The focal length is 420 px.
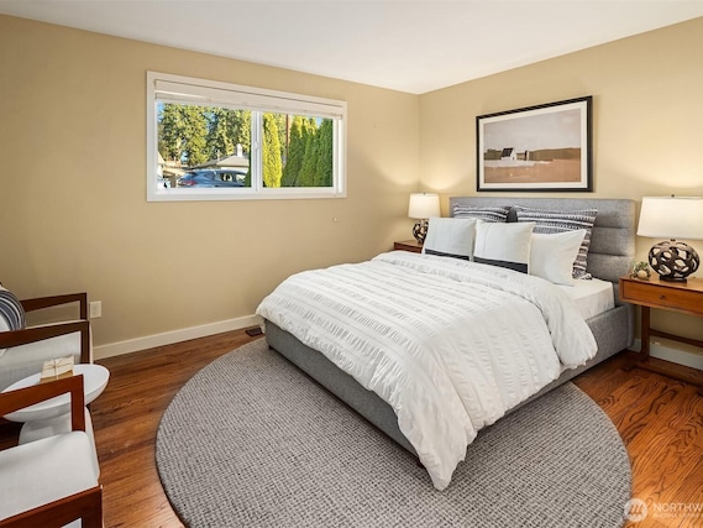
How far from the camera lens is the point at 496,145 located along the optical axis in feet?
13.9

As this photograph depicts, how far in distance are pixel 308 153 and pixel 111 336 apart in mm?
2473

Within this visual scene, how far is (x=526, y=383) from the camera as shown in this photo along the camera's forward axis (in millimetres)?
2224

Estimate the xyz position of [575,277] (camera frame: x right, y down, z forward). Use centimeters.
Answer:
(173, 11, 333)

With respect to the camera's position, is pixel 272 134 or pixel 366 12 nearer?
pixel 366 12

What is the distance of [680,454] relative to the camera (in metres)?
2.10

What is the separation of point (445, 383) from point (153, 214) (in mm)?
2681

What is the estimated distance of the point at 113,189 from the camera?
3198 mm

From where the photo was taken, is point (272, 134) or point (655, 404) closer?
point (655, 404)

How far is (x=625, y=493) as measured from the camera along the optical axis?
5.95 ft

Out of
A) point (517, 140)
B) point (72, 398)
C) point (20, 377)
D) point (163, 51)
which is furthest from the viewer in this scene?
point (517, 140)

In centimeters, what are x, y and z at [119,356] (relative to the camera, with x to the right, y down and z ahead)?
(-183, 73, 330)

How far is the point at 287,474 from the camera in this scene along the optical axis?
192 centimetres

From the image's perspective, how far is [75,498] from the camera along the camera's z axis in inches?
42.9

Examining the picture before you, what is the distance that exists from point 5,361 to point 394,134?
4.07m

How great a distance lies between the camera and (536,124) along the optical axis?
3880 mm

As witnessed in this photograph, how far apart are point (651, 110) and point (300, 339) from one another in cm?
305

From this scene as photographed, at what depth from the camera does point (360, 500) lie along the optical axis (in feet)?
5.80

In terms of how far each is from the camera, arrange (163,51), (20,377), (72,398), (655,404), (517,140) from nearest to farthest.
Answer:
1. (72,398)
2. (20,377)
3. (655,404)
4. (163,51)
5. (517,140)

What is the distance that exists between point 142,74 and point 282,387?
2588 millimetres

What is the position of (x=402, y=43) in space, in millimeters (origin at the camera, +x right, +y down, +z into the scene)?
(395, -1724, 3342)

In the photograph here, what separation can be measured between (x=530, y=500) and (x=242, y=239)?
9.84ft
